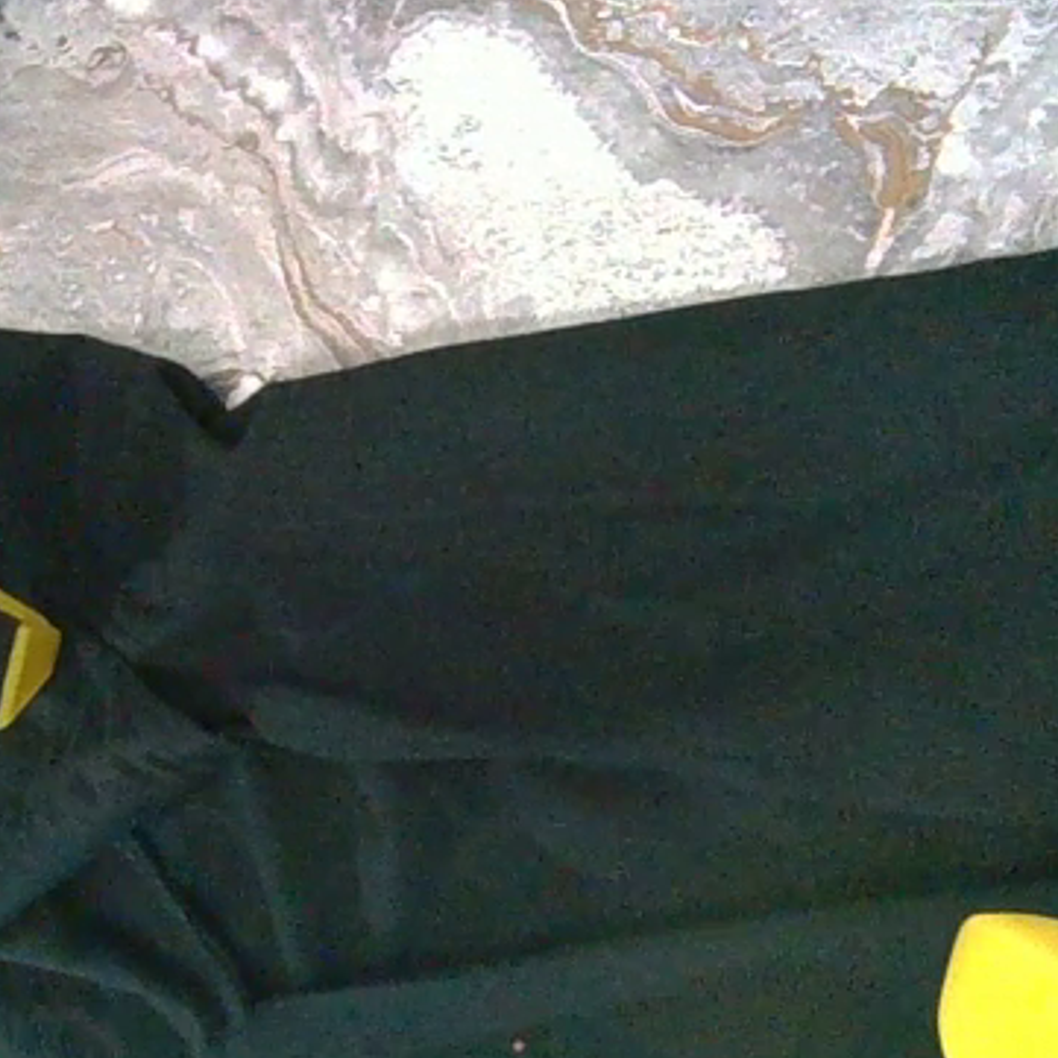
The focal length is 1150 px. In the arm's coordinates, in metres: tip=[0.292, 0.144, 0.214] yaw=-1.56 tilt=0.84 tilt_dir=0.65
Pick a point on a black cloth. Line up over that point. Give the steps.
Black cloth: pixel (493, 825)
Spot straight below the gripper: (868, 837)
Error right in the image ≈ -0.091 m
Error up in the image ≈ 0.002 m
Image right, in the arm's axes = (cos(yaw), sin(yaw)) = (cos(-1.56), sin(-1.56)) = (0.011, -1.000)
Image up, in the arm's axes = (-sin(yaw), cos(yaw)) = (1.000, 0.011)
Move = error right × image right + error up × image up = -0.091 × (0.011, -1.000) + 0.002 × (1.000, 0.011) = (0.001, 0.091) m
Goal = tip + move = (0.292, 0.144) + (0.001, 0.091) = (0.293, 0.235) m
Distance to move = √(0.001² + 0.091²) = 0.091 m
Lined up before the move (within 0.02 m)? 0.091 ≥ 0.02, so no
